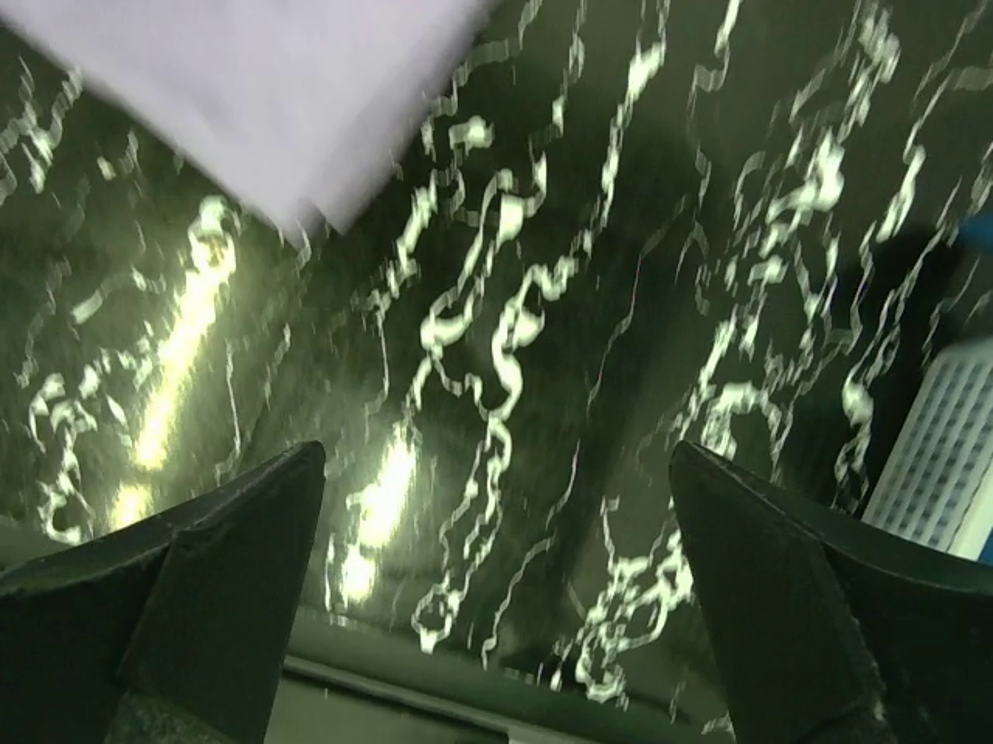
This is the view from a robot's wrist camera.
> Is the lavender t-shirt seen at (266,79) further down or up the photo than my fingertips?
up
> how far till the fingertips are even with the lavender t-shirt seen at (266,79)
approximately 21.8 centimetres
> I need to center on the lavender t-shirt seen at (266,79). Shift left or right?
left
